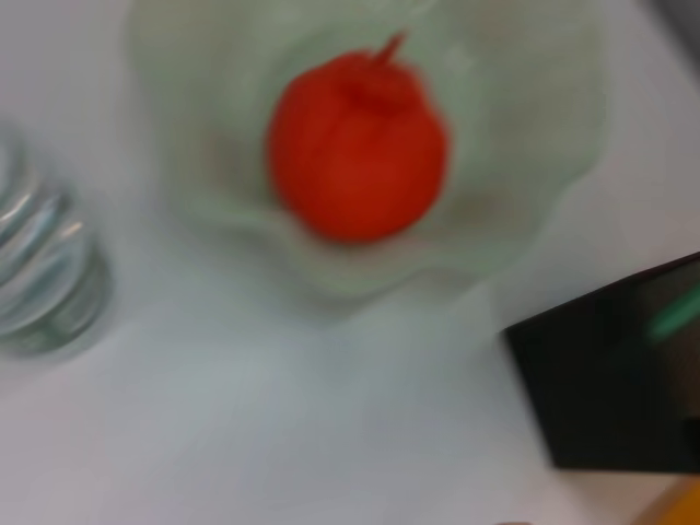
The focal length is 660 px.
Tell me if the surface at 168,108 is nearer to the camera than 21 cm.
No
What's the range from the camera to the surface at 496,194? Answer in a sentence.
The surface at 496,194 sits 33.2 cm from the camera.
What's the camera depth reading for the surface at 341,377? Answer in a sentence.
The image puts the surface at 341,377 at a depth of 31.8 cm.
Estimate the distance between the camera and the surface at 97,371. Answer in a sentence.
The depth of the surface at 97,371 is 29.7 cm.
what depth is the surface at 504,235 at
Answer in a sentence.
Relative to the camera, the surface at 504,235 sits at a depth of 30.8 cm.
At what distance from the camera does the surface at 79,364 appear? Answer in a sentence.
The surface at 79,364 lies at roughly 29.6 cm from the camera.
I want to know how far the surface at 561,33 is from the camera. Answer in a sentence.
The image puts the surface at 561,33 at a depth of 33.1 cm.
